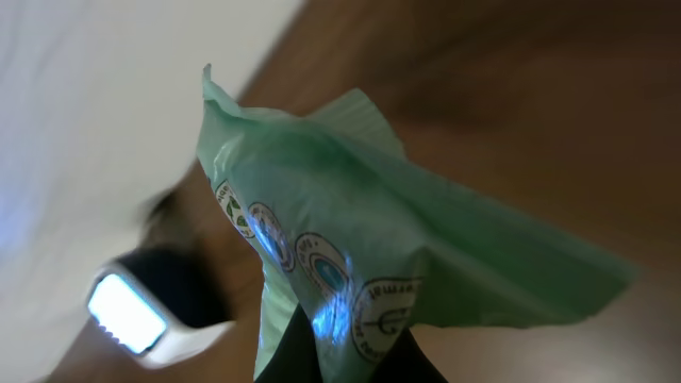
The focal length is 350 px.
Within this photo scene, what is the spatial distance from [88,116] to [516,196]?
28.4cm

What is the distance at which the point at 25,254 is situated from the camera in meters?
0.336

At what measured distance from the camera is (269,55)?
0.908ft

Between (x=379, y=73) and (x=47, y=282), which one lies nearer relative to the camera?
(x=379, y=73)

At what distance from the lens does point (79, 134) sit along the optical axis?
249 millimetres

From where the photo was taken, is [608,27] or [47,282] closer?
[608,27]

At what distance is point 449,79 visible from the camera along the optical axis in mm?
201

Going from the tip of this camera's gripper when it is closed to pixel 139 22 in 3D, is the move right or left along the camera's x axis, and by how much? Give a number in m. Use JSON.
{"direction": "left", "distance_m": 0.118}

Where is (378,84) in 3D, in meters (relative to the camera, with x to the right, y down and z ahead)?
(0.027, -0.069, 0.227)

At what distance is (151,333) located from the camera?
32.6 centimetres

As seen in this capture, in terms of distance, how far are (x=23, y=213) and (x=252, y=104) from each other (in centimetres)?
21.4

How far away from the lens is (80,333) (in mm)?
603

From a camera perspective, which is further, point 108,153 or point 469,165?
point 108,153

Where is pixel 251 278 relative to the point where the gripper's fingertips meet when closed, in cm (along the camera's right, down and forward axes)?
(-8.0, 4.8, 22.8)

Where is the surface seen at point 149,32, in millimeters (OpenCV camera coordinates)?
(-117, -98, 213)

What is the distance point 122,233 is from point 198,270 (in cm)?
11.6

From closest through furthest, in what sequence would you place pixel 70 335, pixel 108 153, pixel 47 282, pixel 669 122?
pixel 669 122 < pixel 108 153 < pixel 47 282 < pixel 70 335

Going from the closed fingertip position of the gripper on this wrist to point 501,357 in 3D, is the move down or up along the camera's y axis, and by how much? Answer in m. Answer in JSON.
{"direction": "down", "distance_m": 0.065}

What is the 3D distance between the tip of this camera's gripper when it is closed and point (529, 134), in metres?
0.149

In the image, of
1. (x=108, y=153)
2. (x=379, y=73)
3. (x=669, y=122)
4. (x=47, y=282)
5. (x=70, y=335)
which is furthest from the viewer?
(x=70, y=335)

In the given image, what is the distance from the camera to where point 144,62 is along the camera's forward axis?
22.8cm

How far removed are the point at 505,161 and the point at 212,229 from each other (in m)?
0.276

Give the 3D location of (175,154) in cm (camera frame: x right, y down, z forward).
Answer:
(-15.7, -3.4, 33.3)

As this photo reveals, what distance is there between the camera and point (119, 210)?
0.361m

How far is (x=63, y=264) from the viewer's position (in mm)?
389

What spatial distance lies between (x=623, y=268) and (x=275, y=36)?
0.266 metres

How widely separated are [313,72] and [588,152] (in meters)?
0.179
